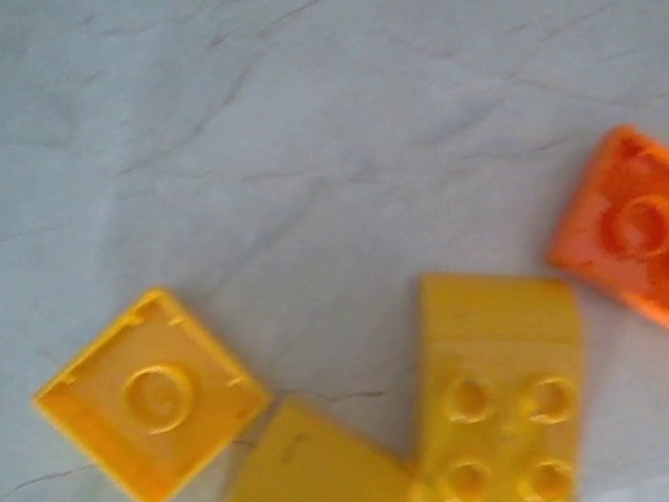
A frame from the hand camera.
Input: The square yellow brick at column 154, row 397 less wide than 20mm?
Output: no
Input: At what distance from the camera does the orange plate at column 655, row 231 appear? Answer in a sentence.
Output: The orange plate at column 655, row 231 appears at a camera distance of 133mm.
Input: How far away from the viewer does the square yellow brick at column 154, row 397 sit? Answer in a sentence.
Output: The z-distance from the camera to the square yellow brick at column 154, row 397 is 120mm.
